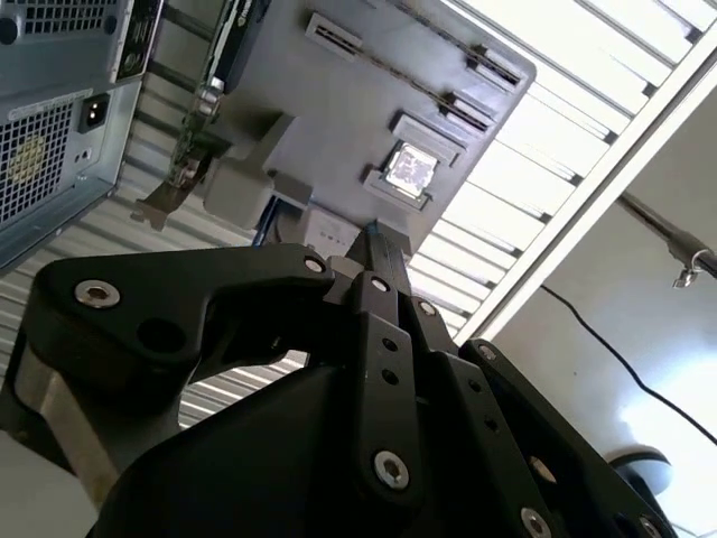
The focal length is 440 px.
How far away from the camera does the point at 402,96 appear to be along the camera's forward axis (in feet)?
1.064

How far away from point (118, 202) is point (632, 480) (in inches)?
88.52

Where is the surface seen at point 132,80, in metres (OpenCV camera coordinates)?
(-0.155, -0.130, 0.303)

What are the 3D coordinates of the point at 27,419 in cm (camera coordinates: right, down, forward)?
(-5.6, 2.6, 7.5)

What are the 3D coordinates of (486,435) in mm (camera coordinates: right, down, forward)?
(23, 29, 77)

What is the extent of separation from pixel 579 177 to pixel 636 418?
1.759 meters

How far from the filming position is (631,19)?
304 millimetres

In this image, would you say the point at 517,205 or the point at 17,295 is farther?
the point at 17,295

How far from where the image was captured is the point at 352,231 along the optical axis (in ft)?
1.188

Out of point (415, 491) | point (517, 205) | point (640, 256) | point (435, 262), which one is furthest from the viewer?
point (640, 256)

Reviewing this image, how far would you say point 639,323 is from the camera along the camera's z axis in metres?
1.470

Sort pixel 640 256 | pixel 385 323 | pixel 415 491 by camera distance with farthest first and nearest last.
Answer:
pixel 640 256 → pixel 385 323 → pixel 415 491

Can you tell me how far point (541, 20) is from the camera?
0.305m

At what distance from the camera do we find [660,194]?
3.948 feet

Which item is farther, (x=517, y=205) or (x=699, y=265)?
(x=699, y=265)

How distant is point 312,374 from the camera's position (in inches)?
3.33

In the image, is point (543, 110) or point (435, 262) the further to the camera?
point (435, 262)

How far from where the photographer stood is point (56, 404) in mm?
68

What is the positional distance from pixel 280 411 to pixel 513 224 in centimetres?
35.3

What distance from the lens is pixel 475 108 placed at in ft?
1.072

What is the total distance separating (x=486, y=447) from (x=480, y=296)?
0.366 metres

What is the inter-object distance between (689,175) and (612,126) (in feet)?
3.581

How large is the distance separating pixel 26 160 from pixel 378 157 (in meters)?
0.230
